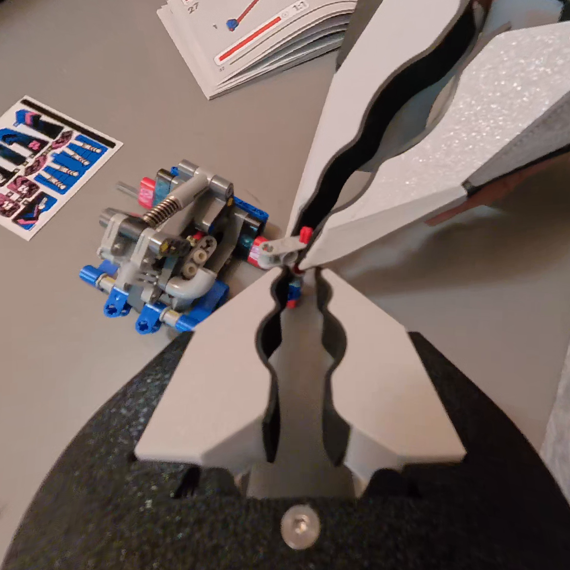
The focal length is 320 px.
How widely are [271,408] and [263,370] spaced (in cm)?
1.2

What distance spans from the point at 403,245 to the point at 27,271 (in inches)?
7.95

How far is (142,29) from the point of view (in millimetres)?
258

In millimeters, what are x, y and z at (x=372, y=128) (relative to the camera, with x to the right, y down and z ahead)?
(31, -54, 114)

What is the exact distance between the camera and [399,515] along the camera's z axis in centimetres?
4.8

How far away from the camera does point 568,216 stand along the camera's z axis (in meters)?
0.172

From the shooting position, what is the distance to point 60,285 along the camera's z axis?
0.178 meters

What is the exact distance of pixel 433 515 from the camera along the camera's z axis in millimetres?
48

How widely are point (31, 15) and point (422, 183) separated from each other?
0.336 metres

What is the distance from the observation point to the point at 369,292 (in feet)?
0.537

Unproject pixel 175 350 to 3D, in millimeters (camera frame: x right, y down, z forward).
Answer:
(-30, 18, 90)

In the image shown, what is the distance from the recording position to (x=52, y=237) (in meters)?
0.190

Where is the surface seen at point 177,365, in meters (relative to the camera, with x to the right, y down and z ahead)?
(-0.028, 0.021, 0.084)

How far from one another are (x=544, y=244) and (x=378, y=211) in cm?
12.3

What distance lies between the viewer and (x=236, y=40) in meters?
0.231

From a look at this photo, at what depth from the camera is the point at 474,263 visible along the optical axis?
0.542 feet
